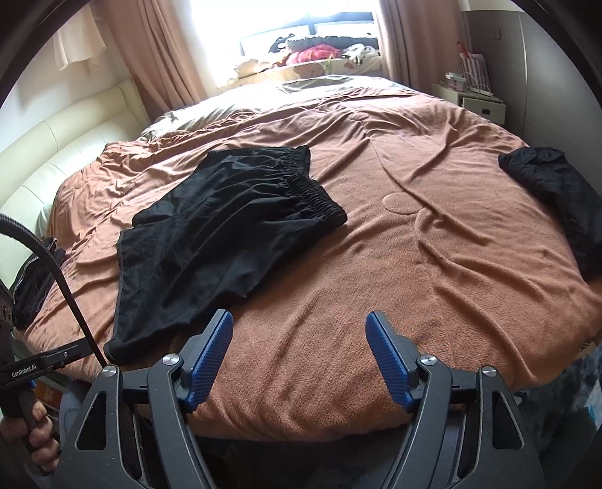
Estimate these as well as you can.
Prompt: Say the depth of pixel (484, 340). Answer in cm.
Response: about 16.5cm

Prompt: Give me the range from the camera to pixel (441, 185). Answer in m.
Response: about 0.338m

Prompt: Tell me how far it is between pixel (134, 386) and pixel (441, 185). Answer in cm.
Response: about 44.8cm

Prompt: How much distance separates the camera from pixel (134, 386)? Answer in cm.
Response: about 5.9cm

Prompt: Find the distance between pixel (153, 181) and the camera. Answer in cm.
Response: about 66.2cm

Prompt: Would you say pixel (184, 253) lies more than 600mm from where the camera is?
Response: nope

